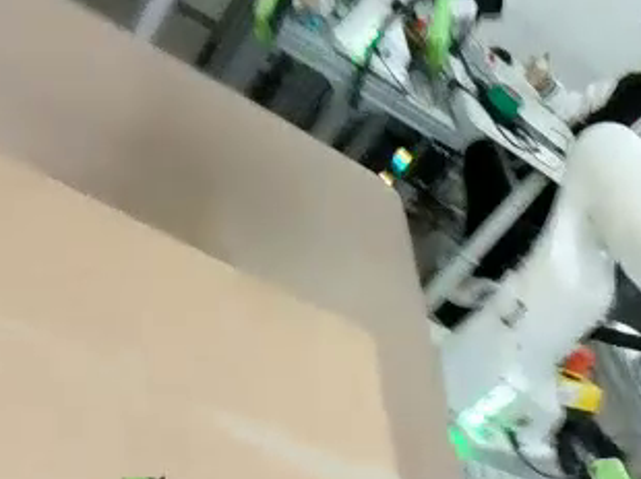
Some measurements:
Question: How far does the camera sit from the point at column 505, row 160? Tell me briefly.
Answer: About 85.0 inches from the camera.

Question: camera to the point at column 580, row 38 longer than camera to the point at column 201, row 246? True or false?
Answer: true

Question: Tell me how far into the scene the point at column 429, row 137 sits, measured from the camera. Tell me briefly.
Answer: Around 72.7 inches.

Question: camera distance: the point at column 408, row 275 less than the point at column 606, row 374? True or false?
Answer: true

Question: depth of the point at column 505, row 331
Tell me briefly.
Answer: Around 33.2 inches.

